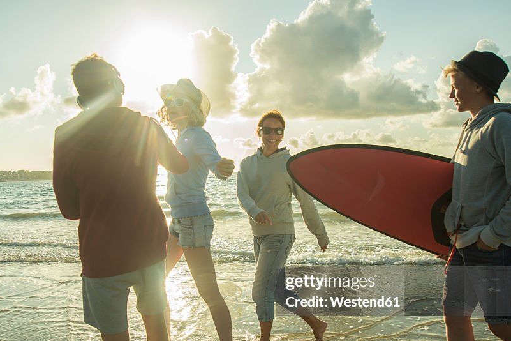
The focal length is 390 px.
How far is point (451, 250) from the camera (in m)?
2.219
